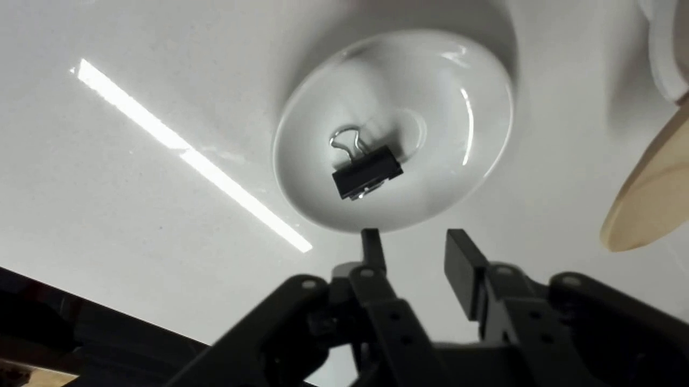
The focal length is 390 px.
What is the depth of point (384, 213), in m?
0.23
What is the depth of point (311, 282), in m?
0.12
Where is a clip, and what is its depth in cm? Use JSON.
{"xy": [368, 173], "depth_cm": 19.5}
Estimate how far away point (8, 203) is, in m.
0.18
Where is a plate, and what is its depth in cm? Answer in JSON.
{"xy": [447, 123], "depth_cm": 19.8}
